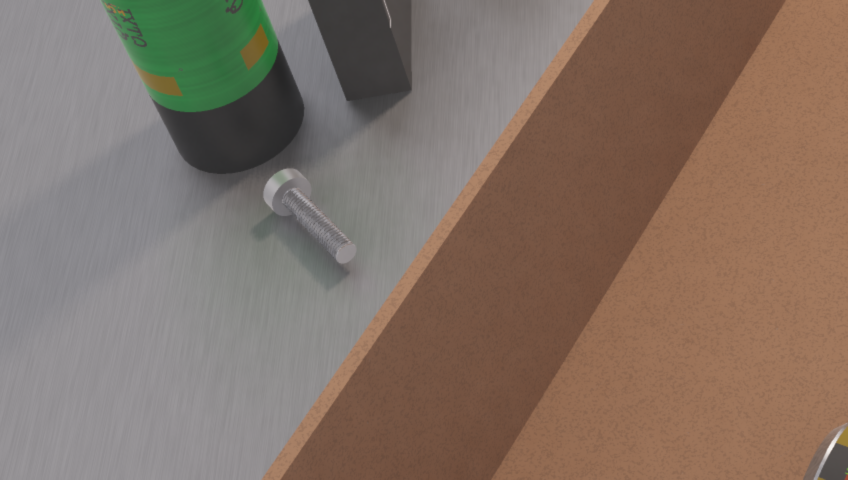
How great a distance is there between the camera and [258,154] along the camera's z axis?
0.696 m

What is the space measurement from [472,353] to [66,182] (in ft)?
0.878

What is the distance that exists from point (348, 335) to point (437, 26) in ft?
0.559

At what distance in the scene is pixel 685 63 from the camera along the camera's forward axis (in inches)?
24.11

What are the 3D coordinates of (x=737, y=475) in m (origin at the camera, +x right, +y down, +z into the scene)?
(0.107, 0.080, 0.551)

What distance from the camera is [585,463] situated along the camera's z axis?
56.8 cm

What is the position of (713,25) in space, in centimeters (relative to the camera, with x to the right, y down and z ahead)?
(11.2, -8.3, 62.5)

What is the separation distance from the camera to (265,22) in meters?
0.671

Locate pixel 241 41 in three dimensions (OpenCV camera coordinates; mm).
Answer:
(-74, -81, 656)

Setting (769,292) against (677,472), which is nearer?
(677,472)

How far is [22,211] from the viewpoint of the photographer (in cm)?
71.7

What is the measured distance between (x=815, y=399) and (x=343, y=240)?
19.5 cm

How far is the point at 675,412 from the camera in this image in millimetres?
572

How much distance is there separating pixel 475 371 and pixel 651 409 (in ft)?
0.252

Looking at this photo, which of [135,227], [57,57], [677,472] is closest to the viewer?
[677,472]

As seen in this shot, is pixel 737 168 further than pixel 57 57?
No

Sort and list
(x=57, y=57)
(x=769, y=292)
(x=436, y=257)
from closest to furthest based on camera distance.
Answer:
(x=436, y=257)
(x=769, y=292)
(x=57, y=57)

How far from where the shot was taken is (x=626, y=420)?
0.575m

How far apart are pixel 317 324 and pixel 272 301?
0.080ft

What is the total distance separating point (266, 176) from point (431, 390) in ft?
0.687

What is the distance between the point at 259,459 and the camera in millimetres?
604

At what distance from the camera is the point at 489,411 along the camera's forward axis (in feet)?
1.819

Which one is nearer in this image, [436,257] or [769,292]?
[436,257]
